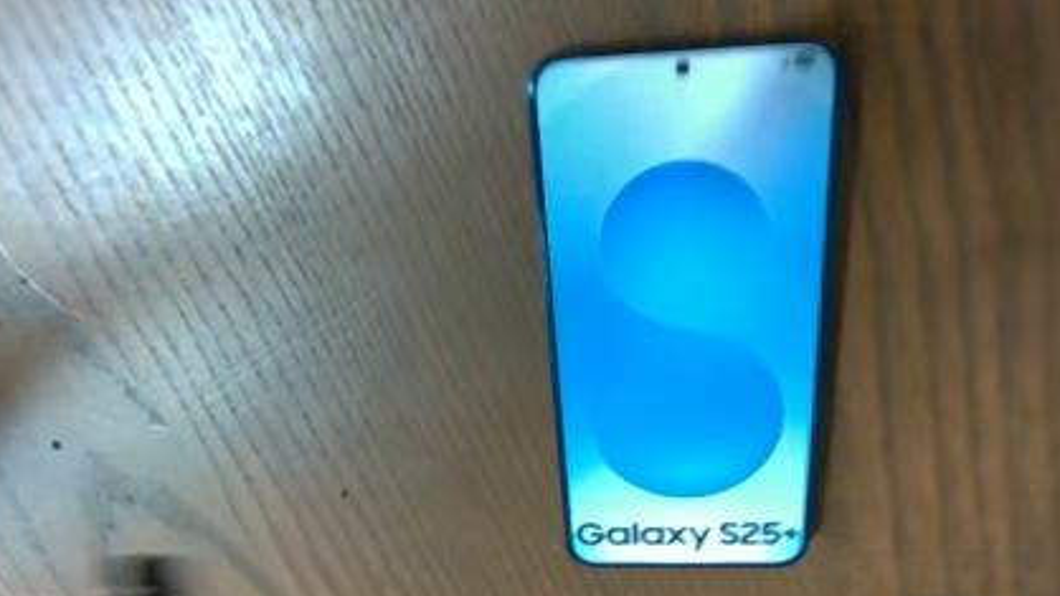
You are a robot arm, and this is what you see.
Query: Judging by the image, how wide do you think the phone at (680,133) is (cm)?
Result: I'd put it at 7.6 centimeters.
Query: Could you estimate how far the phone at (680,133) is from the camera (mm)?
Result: I'd say 204 millimeters.
